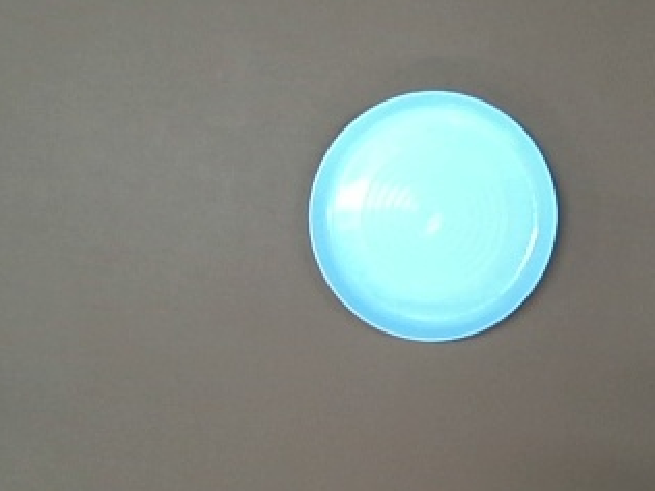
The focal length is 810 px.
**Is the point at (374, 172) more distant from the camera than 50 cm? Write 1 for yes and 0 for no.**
1

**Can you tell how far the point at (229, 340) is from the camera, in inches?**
25.6 in.

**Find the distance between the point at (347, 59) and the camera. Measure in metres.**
0.636 m.

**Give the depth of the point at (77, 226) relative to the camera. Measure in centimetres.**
67.7 cm.

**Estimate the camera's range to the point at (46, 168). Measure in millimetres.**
684 mm.

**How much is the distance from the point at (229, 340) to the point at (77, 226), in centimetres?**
15.4 cm.

